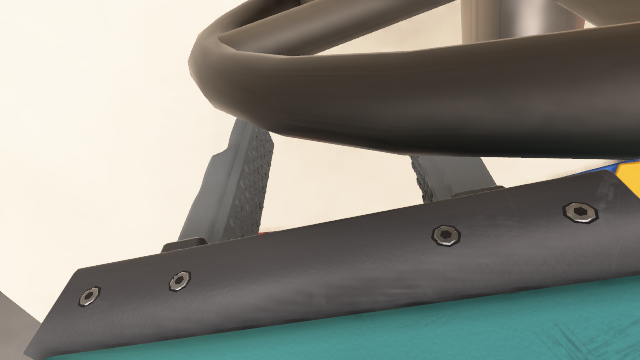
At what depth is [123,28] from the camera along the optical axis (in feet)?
0.985

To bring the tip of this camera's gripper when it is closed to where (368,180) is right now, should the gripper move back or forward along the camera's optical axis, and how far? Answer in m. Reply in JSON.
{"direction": "forward", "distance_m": 0.237}

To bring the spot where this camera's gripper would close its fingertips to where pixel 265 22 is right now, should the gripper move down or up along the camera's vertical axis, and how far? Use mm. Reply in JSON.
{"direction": "up", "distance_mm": 20}

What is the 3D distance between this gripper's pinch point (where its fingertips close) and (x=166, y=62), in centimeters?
23.3

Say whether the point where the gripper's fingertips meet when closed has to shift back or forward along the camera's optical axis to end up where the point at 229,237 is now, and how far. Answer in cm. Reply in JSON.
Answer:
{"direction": "back", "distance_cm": 5.2}

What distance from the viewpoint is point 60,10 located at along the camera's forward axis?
0.293 m

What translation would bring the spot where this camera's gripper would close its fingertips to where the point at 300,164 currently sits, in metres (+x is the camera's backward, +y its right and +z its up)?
(-0.227, -0.025, -0.013)

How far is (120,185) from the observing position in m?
0.401

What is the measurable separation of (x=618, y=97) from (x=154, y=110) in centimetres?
37.0

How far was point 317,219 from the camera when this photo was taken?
42.3cm

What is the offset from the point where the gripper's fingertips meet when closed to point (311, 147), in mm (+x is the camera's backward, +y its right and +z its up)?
(-214, -12, 5)

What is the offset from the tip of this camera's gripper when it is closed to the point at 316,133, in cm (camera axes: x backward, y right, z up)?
(8.9, -0.4, -2.1)

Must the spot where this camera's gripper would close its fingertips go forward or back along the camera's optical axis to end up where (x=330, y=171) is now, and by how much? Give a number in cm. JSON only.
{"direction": "forward", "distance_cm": 23.1}

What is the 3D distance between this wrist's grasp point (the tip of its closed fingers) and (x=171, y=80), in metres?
0.236

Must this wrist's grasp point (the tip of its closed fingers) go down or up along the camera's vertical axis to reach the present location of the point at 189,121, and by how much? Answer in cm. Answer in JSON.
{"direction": "up", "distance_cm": 3.0}

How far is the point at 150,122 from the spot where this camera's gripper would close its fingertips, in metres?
0.270

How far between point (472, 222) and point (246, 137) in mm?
93

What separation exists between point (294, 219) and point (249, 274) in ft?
1.187

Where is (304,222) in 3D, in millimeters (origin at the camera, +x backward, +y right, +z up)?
(-427, -19, -52)

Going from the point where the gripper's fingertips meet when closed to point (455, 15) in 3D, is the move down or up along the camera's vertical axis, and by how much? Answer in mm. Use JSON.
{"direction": "up", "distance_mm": 106}
